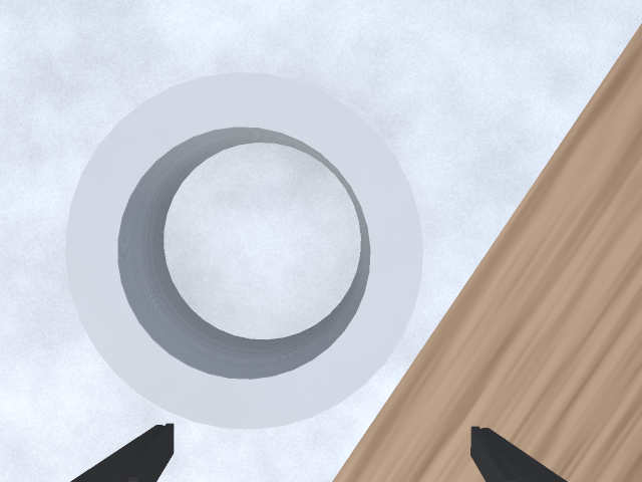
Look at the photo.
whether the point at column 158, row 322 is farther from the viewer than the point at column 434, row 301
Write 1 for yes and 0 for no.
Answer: 0
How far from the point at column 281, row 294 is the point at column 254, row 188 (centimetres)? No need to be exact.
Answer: Around 4 centimeters.
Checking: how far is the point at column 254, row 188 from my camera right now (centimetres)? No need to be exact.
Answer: Around 21 centimeters.
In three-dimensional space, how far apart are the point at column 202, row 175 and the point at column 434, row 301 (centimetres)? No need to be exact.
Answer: Around 10 centimeters.
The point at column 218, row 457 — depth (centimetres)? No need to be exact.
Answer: Around 22 centimeters.
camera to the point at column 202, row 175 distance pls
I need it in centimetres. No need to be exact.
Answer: Around 21 centimeters.
